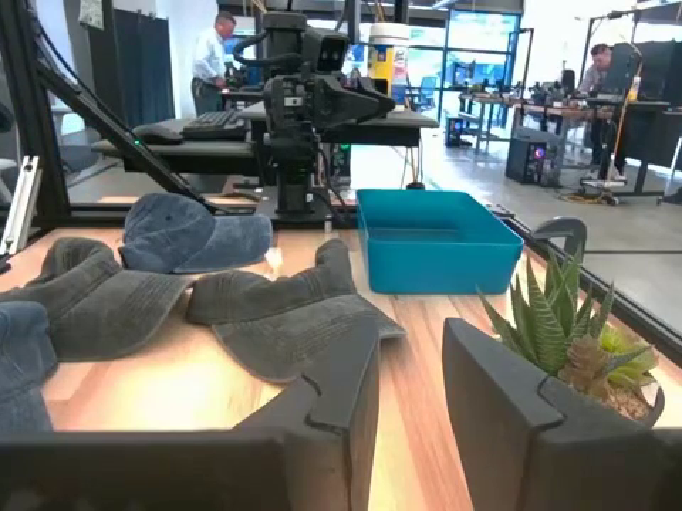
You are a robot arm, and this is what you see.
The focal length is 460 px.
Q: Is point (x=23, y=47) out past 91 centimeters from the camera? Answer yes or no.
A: no
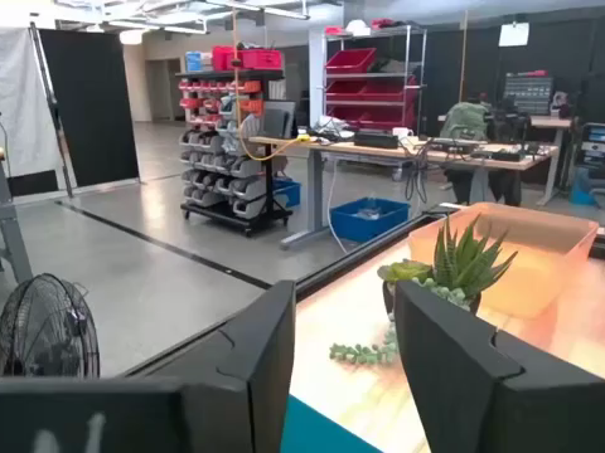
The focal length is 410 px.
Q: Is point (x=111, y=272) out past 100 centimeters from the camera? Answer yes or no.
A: yes
